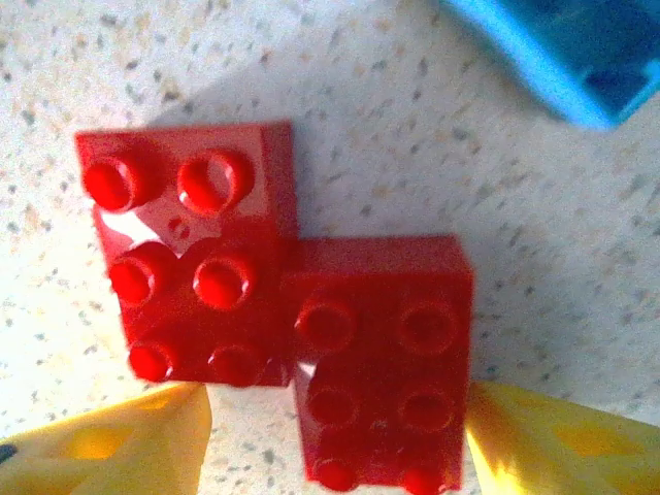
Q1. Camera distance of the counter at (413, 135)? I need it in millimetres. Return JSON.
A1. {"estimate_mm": 75}

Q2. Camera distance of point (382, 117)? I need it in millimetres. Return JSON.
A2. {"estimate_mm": 75}

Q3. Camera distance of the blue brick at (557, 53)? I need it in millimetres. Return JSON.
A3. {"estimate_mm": 48}

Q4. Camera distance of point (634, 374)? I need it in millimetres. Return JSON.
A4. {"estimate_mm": 86}

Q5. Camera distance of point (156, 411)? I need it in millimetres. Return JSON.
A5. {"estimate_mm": 74}

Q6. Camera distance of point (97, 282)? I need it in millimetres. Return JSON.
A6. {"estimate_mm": 96}

